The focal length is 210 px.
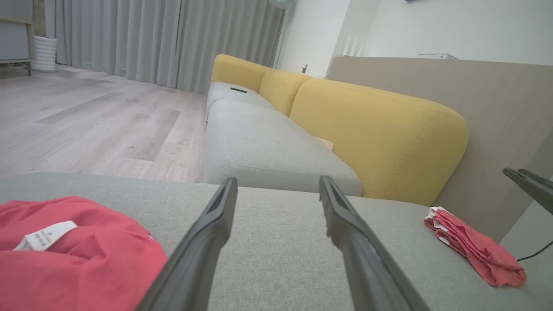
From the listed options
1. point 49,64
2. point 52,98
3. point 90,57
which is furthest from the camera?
point 90,57

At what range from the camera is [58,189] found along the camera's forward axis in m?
0.308

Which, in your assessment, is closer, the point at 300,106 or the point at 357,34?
the point at 300,106

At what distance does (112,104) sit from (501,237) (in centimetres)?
268.7

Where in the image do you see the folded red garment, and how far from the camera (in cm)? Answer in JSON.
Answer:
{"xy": [475, 253], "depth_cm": 38.4}

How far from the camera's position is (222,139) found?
79.1 centimetres

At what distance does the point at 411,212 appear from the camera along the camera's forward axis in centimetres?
56.0

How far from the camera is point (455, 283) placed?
329 mm

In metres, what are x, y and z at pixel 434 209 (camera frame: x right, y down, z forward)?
(0.364, 0.103, 0.478)

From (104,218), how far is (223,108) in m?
1.096

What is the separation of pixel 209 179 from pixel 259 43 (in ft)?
10.956

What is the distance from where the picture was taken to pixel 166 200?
341 mm

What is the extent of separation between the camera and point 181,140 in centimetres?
150.7

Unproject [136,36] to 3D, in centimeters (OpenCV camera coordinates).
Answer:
(-197.3, -180.9, 288.7)

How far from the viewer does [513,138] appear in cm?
67.3

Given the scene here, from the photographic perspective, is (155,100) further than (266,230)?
Yes

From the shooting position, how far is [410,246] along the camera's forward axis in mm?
390

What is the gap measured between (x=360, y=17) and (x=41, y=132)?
234.8 centimetres
